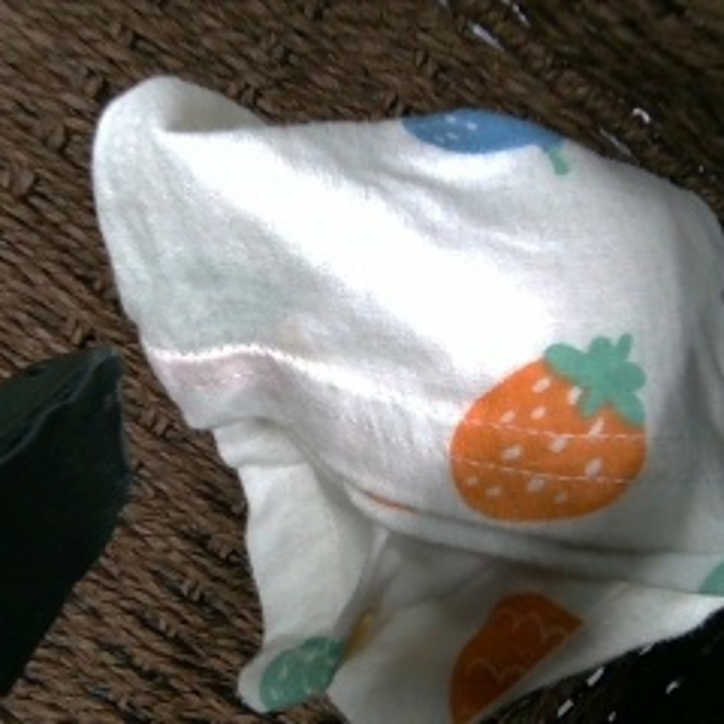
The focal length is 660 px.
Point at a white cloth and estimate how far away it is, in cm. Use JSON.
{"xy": [423, 318], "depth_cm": 8.9}
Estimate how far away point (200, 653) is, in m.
0.155
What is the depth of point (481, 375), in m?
0.088
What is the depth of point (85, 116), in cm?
13.2
